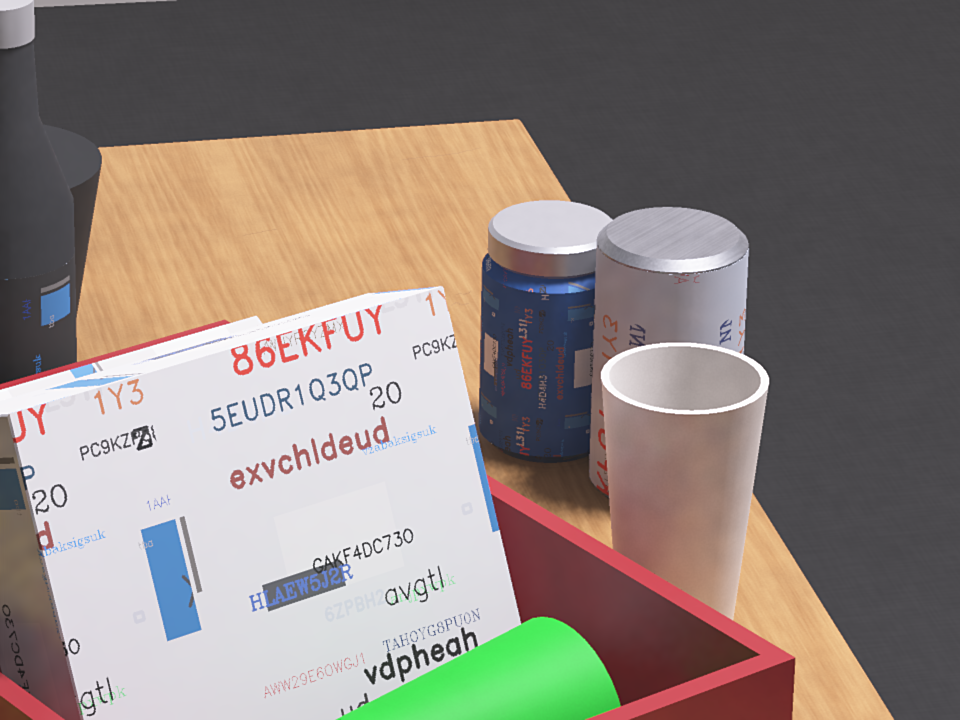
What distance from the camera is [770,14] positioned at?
4.61 meters

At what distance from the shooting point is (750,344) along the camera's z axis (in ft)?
12.72

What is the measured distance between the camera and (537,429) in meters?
2.03

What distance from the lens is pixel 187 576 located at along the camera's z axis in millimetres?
1722

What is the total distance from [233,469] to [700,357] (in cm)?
24.0

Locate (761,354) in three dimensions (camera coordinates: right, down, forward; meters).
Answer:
(0.239, -0.005, 3.861)

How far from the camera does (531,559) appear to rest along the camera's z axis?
183.1 cm

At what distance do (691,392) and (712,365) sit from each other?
0.051ft

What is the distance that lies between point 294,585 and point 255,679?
1.58 inches

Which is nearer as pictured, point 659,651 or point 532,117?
point 659,651

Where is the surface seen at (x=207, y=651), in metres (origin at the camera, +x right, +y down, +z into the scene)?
(-0.104, 0.111, 1.726)

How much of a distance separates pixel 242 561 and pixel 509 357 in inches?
12.20

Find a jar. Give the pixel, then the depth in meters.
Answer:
[539,330], 2.006 meters

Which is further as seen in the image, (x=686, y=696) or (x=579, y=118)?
(x=579, y=118)

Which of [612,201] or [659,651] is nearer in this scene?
[659,651]

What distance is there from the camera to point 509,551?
72.55 inches

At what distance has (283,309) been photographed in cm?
218.6

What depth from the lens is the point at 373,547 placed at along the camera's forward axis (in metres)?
1.77
